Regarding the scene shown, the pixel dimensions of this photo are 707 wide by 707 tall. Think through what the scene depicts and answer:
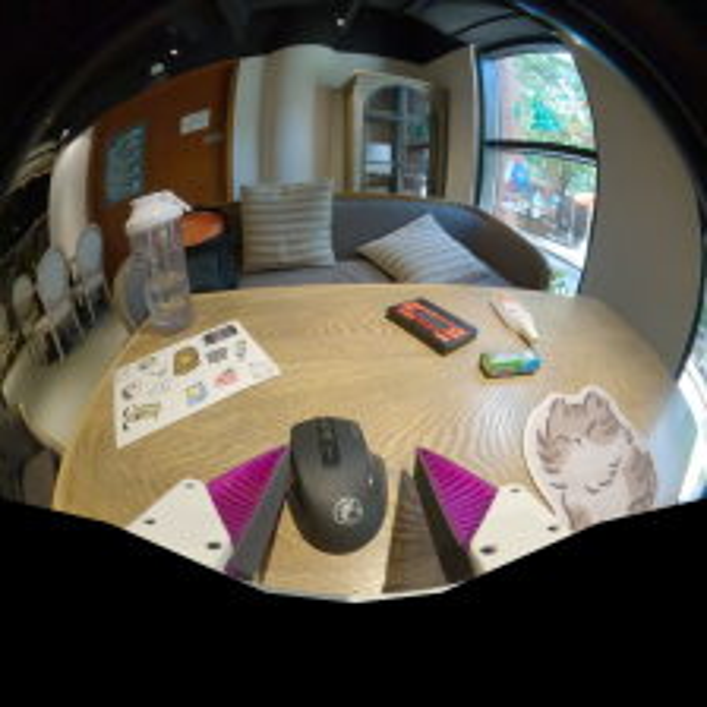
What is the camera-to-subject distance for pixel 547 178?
1078 mm

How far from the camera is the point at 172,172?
5.578 feet

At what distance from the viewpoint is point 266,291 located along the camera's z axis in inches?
19.43

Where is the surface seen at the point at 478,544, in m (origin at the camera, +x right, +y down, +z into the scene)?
(0.040, 0.062, 0.066)

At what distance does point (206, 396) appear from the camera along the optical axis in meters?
0.27

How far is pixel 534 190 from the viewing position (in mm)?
1234

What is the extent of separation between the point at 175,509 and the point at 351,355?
11.09 inches

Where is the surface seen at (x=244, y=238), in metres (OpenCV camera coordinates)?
(-0.494, -0.515, 1.103)

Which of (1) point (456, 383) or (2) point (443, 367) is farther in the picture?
(2) point (443, 367)

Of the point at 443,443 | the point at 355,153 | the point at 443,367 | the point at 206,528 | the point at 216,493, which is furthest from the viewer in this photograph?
the point at 355,153

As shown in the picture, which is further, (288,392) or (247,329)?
(247,329)

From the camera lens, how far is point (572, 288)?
47.20 inches

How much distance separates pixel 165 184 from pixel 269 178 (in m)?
1.08

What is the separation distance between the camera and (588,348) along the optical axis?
0.38 metres

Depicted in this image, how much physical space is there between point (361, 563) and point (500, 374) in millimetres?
265

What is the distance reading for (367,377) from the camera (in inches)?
12.22

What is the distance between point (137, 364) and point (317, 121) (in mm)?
2409

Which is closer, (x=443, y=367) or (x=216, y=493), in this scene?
(x=216, y=493)

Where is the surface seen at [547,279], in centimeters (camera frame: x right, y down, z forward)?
(87.0, -32.8, 98.3)

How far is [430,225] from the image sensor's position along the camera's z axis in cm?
122.5

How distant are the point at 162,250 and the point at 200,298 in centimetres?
18.9

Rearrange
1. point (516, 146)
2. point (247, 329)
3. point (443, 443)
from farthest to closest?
point (516, 146)
point (247, 329)
point (443, 443)

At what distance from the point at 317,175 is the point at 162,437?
244.9 cm
